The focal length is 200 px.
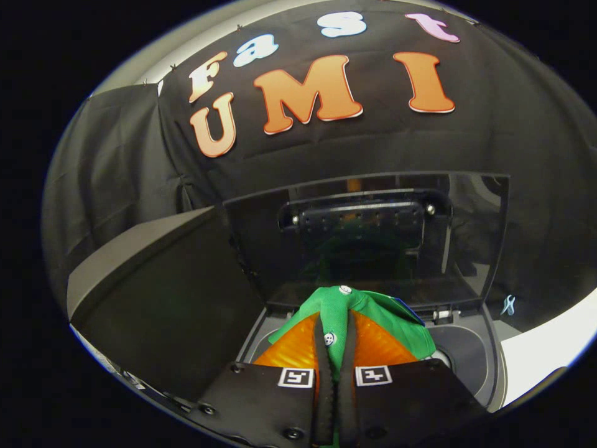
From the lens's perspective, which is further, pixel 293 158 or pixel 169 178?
pixel 169 178

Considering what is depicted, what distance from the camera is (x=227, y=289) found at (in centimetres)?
35.2

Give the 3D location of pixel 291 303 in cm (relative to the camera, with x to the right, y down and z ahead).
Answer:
(-1.9, 17.7, 37.3)

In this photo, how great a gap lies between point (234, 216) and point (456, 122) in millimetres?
733

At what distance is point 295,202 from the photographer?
0.864 ft

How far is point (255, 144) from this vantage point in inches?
31.69

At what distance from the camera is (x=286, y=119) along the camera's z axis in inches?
27.20

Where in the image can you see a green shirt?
(336,313)

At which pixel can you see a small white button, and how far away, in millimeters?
(329, 338), 101 millimeters

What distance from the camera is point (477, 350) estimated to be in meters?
0.15

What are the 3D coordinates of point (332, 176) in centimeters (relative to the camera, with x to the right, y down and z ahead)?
(12.2, -20.6, 73.8)

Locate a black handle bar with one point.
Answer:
(361, 218)

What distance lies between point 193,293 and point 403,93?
0.83m

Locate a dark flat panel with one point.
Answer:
(162, 298)

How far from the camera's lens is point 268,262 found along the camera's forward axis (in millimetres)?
338

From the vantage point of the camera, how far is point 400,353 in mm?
73

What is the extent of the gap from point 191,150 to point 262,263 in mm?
1030

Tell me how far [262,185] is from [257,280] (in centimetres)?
62.2

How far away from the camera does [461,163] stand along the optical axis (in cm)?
50.3

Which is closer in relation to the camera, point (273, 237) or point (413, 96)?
point (273, 237)

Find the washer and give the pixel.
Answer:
(479, 361)

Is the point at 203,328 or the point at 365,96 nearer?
the point at 203,328
